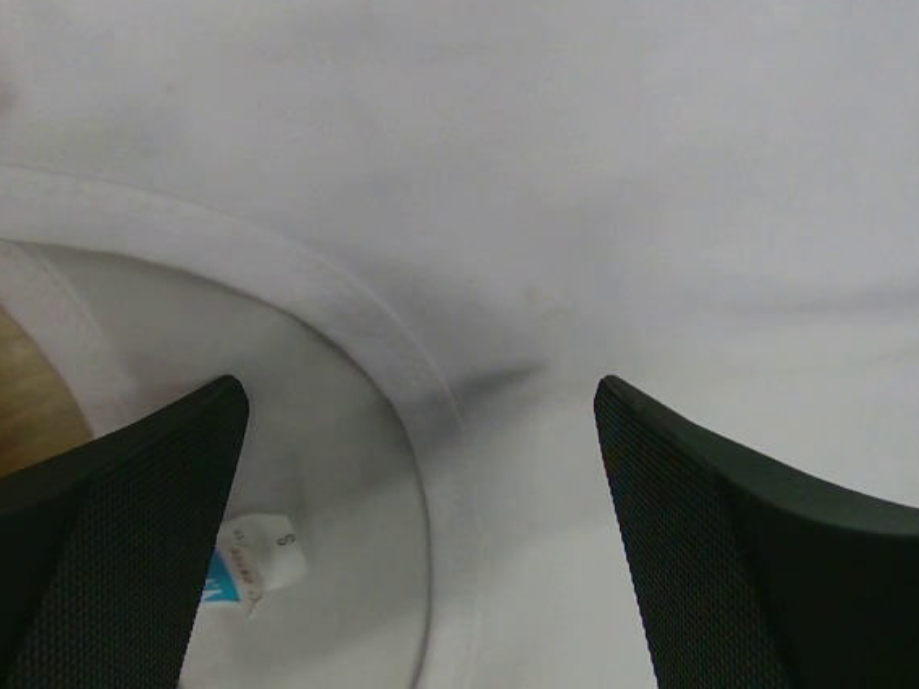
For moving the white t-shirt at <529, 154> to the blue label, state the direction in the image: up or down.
Down.
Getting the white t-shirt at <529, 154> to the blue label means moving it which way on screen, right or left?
Left.
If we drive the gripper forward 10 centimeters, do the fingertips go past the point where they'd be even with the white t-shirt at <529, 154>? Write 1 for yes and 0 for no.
1
